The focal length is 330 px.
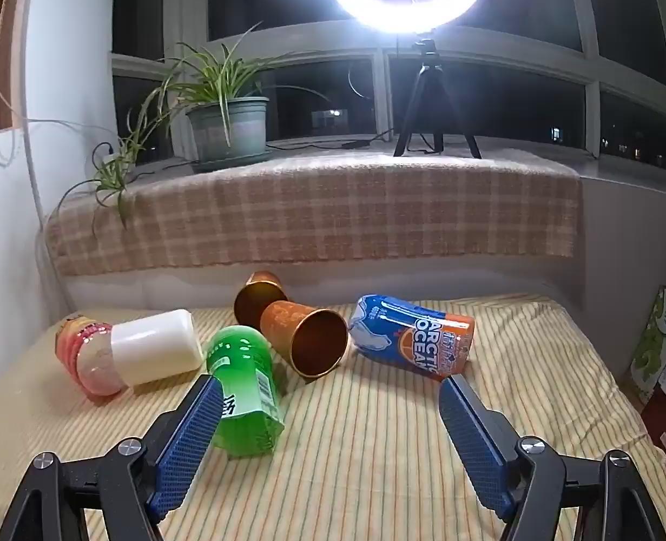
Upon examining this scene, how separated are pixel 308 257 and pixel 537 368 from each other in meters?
0.320

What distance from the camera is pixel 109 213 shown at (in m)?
0.446

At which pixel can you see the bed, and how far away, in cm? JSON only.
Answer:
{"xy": [391, 470], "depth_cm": 21.9}

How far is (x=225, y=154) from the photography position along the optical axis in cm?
49.9

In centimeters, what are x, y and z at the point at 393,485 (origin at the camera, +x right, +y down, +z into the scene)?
(4.6, 15.9, 20.7)

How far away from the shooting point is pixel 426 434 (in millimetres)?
249

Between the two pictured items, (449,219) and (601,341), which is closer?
(449,219)

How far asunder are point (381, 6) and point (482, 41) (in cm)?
79.3

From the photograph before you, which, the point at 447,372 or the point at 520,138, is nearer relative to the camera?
the point at 447,372

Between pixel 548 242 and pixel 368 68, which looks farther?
pixel 368 68

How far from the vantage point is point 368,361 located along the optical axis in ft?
1.134

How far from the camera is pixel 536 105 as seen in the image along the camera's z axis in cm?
97.5

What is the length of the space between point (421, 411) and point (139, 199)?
0.469m

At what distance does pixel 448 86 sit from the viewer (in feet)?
1.378

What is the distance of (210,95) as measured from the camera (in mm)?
462

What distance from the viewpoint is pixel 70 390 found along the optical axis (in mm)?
301

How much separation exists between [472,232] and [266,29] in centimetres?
100.7

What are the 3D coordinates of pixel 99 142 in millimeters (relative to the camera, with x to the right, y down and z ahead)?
(-554, -316, 608)

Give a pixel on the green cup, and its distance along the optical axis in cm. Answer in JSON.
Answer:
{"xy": [245, 390], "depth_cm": 24.1}
